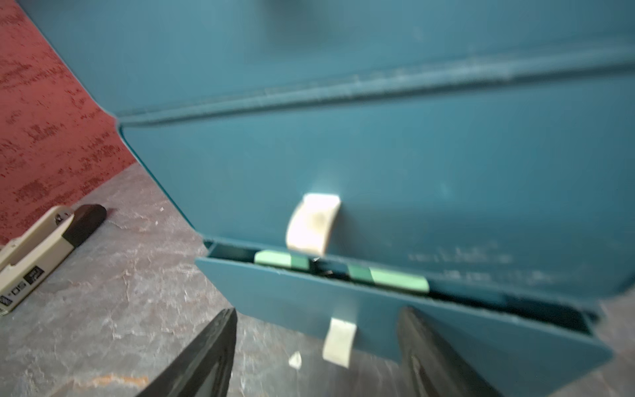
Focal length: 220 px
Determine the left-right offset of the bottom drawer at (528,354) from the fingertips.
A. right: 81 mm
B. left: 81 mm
A
